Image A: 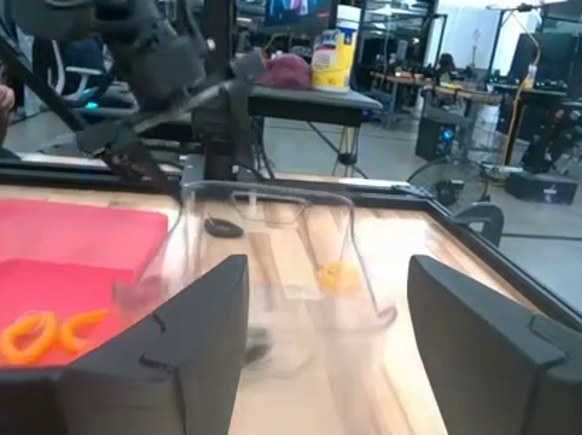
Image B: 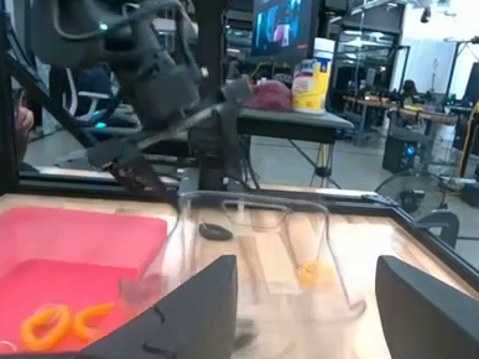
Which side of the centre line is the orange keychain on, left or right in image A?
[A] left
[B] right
[A] left
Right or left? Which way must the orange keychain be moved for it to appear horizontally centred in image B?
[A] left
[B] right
[B] right
